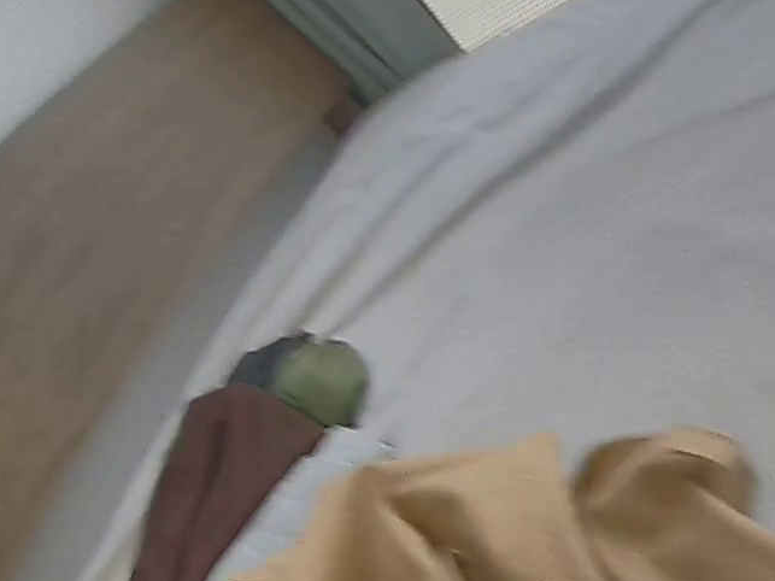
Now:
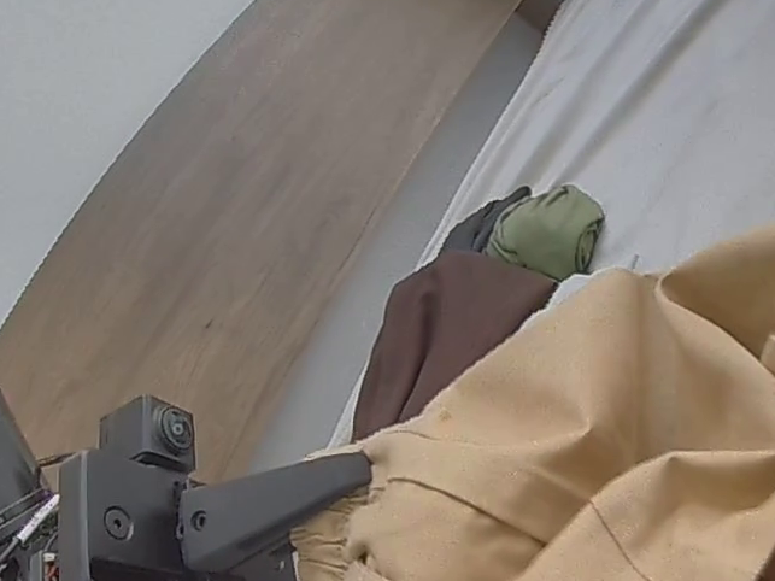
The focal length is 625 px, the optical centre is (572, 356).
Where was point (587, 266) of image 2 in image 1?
[353, 420]
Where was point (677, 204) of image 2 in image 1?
[425, 384]
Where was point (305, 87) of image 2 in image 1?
[110, 172]
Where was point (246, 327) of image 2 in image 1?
[32, 409]
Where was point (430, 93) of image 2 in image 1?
[228, 192]
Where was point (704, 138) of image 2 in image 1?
[452, 329]
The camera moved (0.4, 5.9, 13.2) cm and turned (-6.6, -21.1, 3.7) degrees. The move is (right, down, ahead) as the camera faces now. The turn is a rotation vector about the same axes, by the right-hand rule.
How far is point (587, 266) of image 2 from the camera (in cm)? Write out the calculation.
Match in image 1: (353, 420)
Lens distortion: small
Without the rotation = (353, 420) rotated by (6.6, 21.1, -3.7) degrees = (594, 351)
Parallax in y = 351 − 266 = 85 px
Pixels from centre = 351 − 356 = -5 px
Depth = (focal length × move down − pixels from centre × move ahead) ÷ parallax = (625 × 5.9 − (-5) × 13.2) ÷ 85 = (3687.5 − (-66)) ÷ 85 = 3753.5 ÷ 85 = 44.2 cm
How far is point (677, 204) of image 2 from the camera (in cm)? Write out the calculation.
Match in image 1: (425, 384)
Lens distortion: small
Without the rotation = (425, 384) rotated by (6.6, 21.1, -3.7) degrees = (658, 313)
Parallax in y = 313 − 204 = 109 px
Pixels from centre = 313 − 356 = -43 px
Depth = (focal length × move down − pixels from centre × move ahead) ÷ parallax = (625 × 5.9 − (-43) × 13.2) ÷ 109 = (3687.5 − (-567.6)) ÷ 109 = 4255.1 ÷ 109 = 39.0 cm
